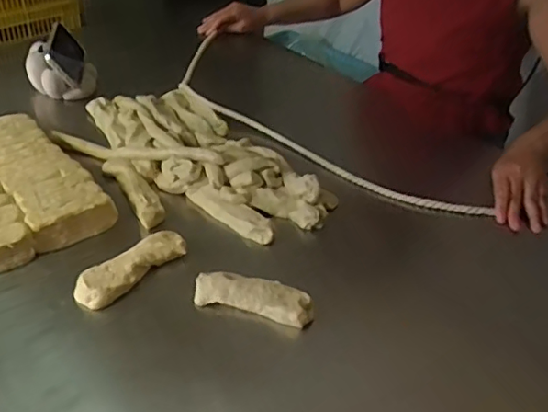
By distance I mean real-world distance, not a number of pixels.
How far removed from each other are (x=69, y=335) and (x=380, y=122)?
846mm

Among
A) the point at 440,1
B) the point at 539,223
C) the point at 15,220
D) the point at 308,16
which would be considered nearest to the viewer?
the point at 15,220

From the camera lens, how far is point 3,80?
1.77m

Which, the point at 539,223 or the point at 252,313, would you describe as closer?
the point at 252,313

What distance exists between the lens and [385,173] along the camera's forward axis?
125.9cm

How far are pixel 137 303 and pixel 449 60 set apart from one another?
77.0cm

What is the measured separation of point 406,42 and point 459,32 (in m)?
0.12

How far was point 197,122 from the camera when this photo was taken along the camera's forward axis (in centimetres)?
91.8

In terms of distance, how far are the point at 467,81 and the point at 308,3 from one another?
18.05 inches

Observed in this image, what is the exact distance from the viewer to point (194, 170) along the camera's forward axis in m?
0.79

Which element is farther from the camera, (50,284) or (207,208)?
(207,208)

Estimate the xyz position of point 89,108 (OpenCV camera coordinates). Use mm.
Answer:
(-319, -169, 958)

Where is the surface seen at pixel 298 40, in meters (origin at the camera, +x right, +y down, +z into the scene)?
(0.091, -0.607, 2.031)

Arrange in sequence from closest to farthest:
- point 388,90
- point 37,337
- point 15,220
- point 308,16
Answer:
point 37,337, point 15,220, point 388,90, point 308,16

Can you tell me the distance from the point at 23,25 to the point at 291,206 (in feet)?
5.77

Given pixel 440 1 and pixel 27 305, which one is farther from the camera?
pixel 440 1

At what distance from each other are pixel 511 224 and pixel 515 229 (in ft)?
0.04

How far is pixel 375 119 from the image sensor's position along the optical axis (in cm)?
125.2

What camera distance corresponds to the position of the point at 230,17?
4.042 ft

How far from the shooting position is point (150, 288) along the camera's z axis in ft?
2.22

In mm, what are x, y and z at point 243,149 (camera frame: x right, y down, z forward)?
(-47, -88, 860)

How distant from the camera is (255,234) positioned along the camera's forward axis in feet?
2.43

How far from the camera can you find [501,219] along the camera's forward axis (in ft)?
2.54
